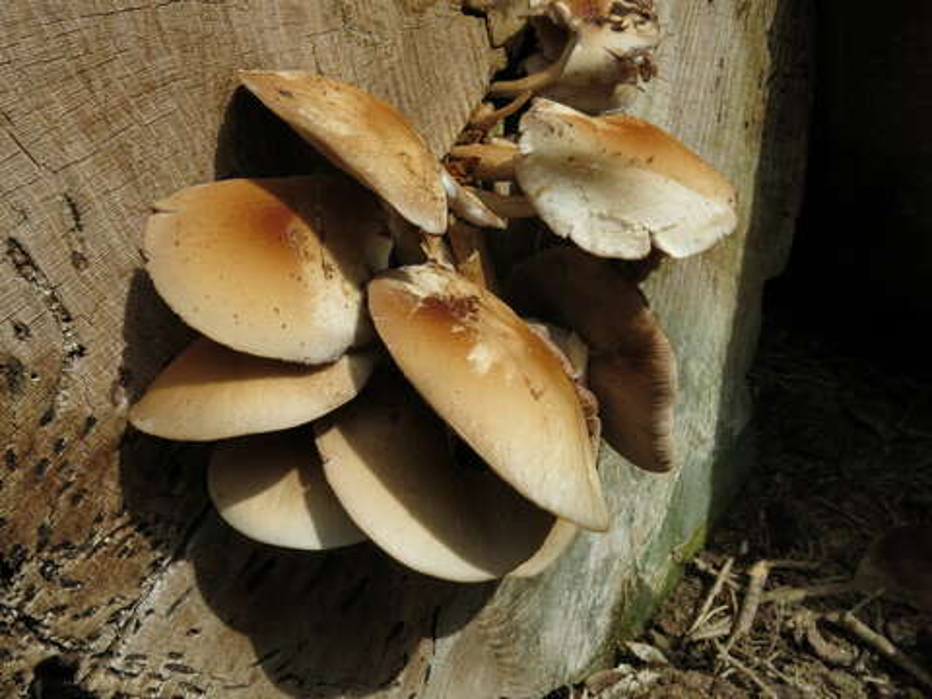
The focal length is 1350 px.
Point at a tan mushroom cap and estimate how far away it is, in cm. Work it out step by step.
Location: (492, 385)
Opposite edges: (393, 270), (608, 523)
Span in the image = √((608 − 393)² + (523 − 270)²) = 332 px
True span ≈ 9.2 cm
Distance = focal length × true span / span in the image = 1350 × 9.2 / 332 = 37.4 cm
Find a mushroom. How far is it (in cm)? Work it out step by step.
Location: (606, 183)
Opposite edges: (457, 146), (736, 218)
Span in the image = √((736 − 457)² + (218 − 146)²) = 288 px
True span ≈ 8.5 cm
Distance = focal length × true span / span in the image = 1350 × 8.5 / 288 = 39.8 cm
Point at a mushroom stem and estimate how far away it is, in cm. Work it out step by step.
Location: (540, 74)
Opposite edges: (492, 96), (577, 45)
Span in the image = √((577 − 492)² + (96 − 45)²) = 99 px
True span ≈ 3.3 cm
Distance = focal length × true span / span in the image = 1350 × 3.3 / 99 = 45.0 cm
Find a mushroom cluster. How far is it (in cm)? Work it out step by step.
Location: (428, 329)
Opposite edges: (136, 428), (731, 224)
Span in the image = √((731 − 136)² + (428 − 224)²) = 629 px
True span ≈ 18.1 cm
Distance = focal length × true span / span in the image = 1350 × 18.1 / 629 = 38.8 cm
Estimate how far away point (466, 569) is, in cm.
38.9
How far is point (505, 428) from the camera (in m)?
0.366
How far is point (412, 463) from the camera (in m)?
0.400
